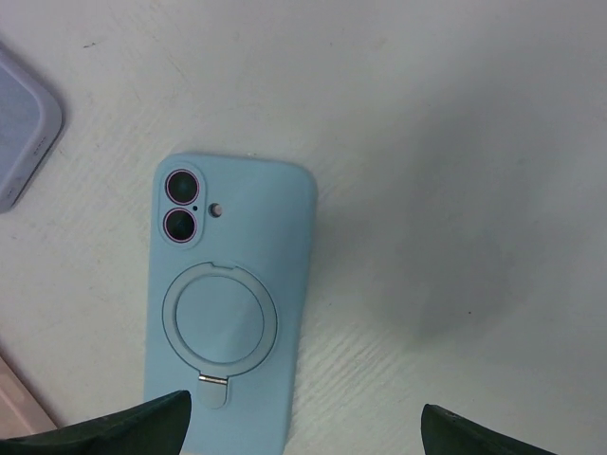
Q1. Can you estimate how far the surface at 182,190 is from the surface at 342,247? In centimetres, please. Tell me briefly.
A1. Straight-line distance, the surface at 342,247 to the surface at 182,190: 7.4 centimeters.

Q2. depth from camera for the surface at 182,190
In centimetres, please. Tell me briefly.
A2. In this image, the depth of the surface at 182,190 is roughly 15.9 centimeters.

Q3. Estimate the camera's range to the surface at 342,247. In centimetres, please. Tell me briefly.
A3. The surface at 342,247 lies at roughly 16.7 centimeters from the camera.

